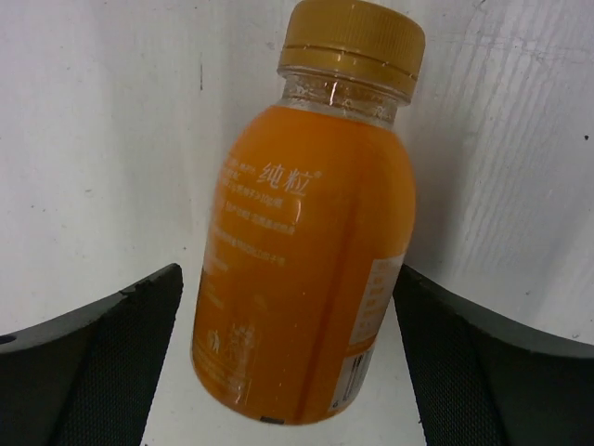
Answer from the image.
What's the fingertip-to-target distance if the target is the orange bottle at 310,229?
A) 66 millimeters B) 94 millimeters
A
